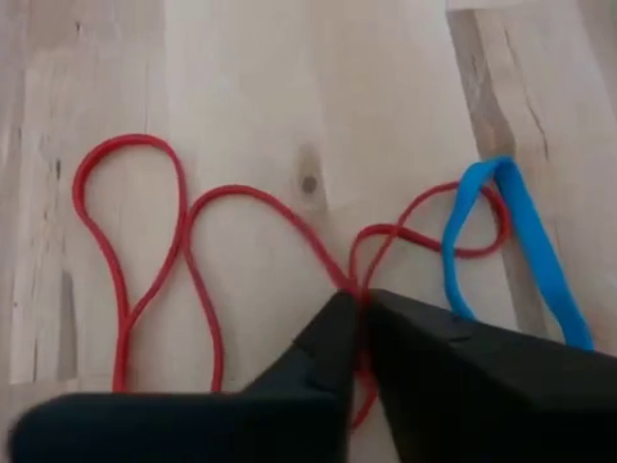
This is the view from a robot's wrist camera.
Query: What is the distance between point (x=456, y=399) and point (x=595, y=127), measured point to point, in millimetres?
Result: The distance is about 101 millimetres.
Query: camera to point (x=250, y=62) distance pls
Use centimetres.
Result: It's roughly 12.7 centimetres from the lens.
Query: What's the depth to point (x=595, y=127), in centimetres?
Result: Around 11.8 centimetres.
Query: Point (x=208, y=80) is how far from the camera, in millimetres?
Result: Somewhere near 126 millimetres.
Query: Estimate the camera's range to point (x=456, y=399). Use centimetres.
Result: 5.9 centimetres from the camera.
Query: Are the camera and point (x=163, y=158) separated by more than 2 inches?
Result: Yes.
